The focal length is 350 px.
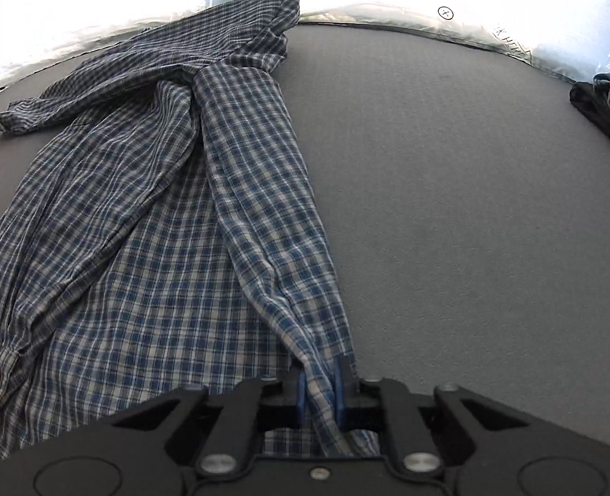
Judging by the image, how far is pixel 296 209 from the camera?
220 mm

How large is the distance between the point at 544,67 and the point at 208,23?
0.590m

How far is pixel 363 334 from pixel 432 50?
489 millimetres

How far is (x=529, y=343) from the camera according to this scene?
0.586 ft

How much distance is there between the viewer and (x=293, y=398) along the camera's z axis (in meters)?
0.092

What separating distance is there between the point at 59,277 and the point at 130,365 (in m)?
0.101

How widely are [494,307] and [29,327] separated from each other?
0.994 feet

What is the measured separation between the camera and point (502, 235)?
0.758 feet

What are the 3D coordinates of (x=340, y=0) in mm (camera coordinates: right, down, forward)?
(55, -438, 497)

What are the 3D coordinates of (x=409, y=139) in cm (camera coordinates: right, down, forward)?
(9.5, -10.2, 30.1)

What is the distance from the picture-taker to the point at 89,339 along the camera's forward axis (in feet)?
0.586

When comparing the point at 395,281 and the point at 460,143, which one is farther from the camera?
the point at 460,143

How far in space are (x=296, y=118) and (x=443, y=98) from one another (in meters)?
0.180

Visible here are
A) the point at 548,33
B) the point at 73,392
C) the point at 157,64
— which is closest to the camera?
the point at 73,392

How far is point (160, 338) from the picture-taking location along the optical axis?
0.183m

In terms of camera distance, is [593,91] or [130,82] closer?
[130,82]

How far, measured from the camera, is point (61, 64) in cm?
55.5

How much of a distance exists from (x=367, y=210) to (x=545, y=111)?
358 mm

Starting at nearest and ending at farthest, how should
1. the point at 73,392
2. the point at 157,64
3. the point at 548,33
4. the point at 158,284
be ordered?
the point at 73,392
the point at 158,284
the point at 157,64
the point at 548,33

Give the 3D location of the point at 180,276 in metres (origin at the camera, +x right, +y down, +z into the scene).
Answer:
(-0.079, 0.017, 0.210)

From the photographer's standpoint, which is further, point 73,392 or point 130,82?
point 130,82

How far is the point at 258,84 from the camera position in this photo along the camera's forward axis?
301 millimetres

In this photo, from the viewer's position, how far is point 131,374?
0.159 meters
